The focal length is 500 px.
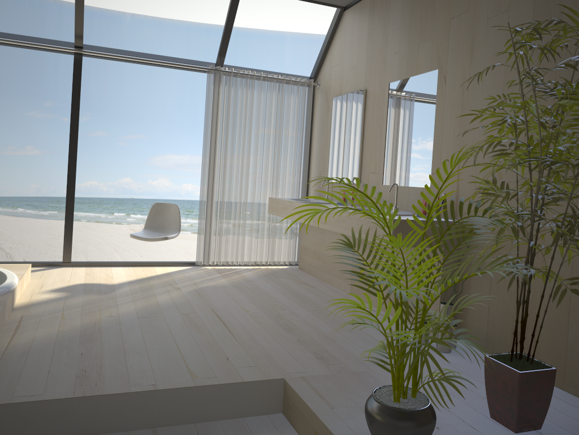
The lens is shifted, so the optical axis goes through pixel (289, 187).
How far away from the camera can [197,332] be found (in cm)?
310

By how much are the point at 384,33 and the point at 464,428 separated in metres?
3.26

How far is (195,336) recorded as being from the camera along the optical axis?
303cm

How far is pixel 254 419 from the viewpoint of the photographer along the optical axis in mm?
2388

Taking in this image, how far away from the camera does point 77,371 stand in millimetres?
2400

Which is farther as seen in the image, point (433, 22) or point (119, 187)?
point (119, 187)

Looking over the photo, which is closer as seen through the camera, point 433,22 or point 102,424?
point 102,424

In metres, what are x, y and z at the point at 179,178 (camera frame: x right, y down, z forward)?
(-3.34, -0.28, 15.20)

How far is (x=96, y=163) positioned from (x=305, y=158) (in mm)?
10608

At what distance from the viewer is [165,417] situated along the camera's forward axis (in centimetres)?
227

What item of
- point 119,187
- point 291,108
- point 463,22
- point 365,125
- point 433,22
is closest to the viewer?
point 463,22

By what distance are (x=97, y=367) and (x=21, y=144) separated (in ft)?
42.6

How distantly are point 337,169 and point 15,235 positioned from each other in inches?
466

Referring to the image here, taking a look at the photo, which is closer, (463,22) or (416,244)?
(416,244)

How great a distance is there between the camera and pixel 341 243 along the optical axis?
2.09 metres

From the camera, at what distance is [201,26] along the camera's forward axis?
15.2 m

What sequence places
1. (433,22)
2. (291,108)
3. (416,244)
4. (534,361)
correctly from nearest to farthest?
(534,361) → (416,244) → (433,22) → (291,108)

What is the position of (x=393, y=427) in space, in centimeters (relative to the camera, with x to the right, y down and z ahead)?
(36, 83, 173)

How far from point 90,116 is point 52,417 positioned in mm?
13509

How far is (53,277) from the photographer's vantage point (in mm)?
4337

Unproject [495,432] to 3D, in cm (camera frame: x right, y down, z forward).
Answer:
(84, 100, 205)

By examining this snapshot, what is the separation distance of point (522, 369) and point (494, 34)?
79.9 inches

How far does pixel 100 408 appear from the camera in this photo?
2.16 metres
